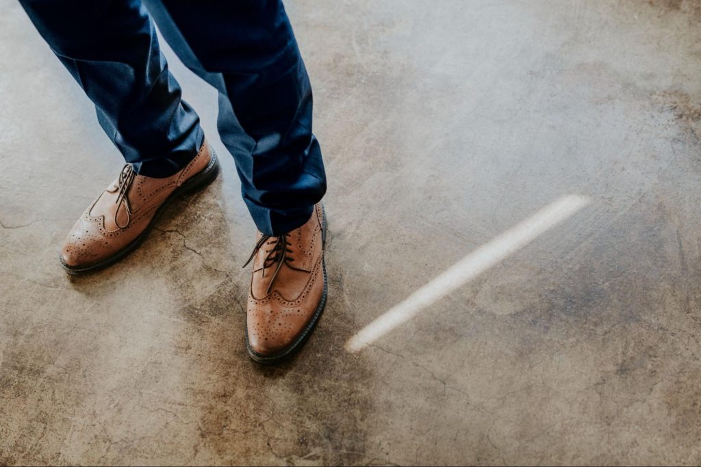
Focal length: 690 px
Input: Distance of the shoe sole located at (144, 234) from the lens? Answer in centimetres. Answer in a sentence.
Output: The camera is separated from the shoe sole located at (144, 234) by 101.8 cm.
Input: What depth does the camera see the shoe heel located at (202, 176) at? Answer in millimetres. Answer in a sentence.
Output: In camera coordinates, the shoe heel located at (202, 176) has a depth of 1048 mm.
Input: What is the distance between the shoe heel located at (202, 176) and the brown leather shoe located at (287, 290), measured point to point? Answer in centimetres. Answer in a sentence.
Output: The vector from the shoe heel located at (202, 176) to the brown leather shoe located at (287, 290) has a length of 25.3 cm.
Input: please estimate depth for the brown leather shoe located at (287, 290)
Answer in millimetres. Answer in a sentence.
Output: The brown leather shoe located at (287, 290) is at a depth of 914 mm.
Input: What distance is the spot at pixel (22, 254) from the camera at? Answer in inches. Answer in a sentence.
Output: The z-distance from the camera to the spot at pixel (22, 254) is 40.4 in.
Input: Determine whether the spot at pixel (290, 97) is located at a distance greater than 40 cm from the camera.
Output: Yes.
